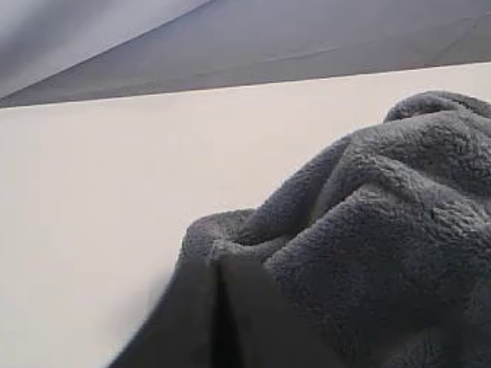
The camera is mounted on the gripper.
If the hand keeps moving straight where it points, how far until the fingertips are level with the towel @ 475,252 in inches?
I'd say 6.8 inches.
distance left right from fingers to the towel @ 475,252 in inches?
About 4.4 inches to the right.
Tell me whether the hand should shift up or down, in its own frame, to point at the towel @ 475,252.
Shift down.
